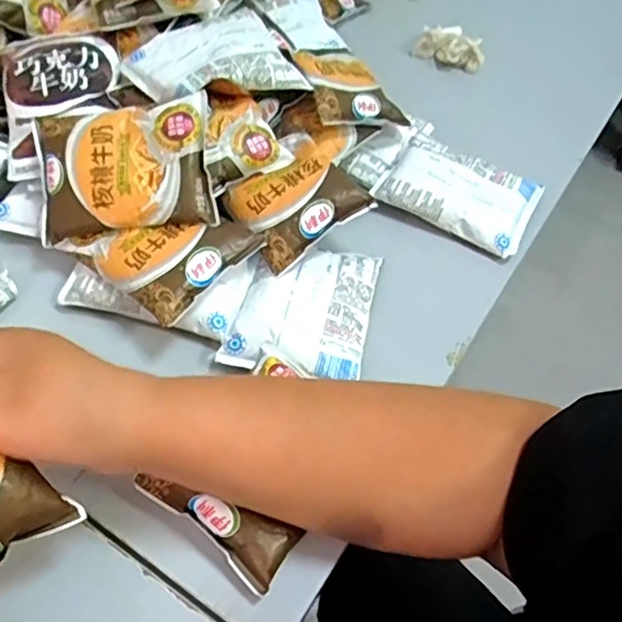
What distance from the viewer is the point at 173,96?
458 millimetres

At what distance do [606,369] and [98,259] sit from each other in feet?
5.660

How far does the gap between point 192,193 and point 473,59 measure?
0.384 metres

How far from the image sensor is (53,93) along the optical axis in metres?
0.467

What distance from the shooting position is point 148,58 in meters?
0.474

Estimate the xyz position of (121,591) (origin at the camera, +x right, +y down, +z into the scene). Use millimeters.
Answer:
(-104, 154, 332)

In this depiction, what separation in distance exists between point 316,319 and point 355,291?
1.70 inches

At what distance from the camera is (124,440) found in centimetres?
28.7

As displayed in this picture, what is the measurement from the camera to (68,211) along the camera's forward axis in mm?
435

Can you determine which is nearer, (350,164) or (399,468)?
(399,468)

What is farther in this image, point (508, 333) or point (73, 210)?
point (508, 333)

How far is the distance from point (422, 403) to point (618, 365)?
1683 millimetres

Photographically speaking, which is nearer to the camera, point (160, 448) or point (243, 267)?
point (160, 448)

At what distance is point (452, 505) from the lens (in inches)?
12.05

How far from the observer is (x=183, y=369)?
1.378 ft

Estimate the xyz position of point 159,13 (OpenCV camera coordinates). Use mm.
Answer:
(-122, -240, 499)

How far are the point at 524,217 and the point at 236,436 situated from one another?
13.49 inches

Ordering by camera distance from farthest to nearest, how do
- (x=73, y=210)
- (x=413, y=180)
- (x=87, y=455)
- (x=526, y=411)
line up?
(x=413, y=180) > (x=73, y=210) > (x=526, y=411) > (x=87, y=455)

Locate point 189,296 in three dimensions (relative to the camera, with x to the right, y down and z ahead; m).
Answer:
(-0.082, -0.009, 0.408)

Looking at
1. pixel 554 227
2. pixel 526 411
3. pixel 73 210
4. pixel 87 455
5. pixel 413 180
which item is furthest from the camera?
pixel 554 227

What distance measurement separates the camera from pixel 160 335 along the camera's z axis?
1.419 feet

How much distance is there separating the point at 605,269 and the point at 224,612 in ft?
5.442

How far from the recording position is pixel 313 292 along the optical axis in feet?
1.439
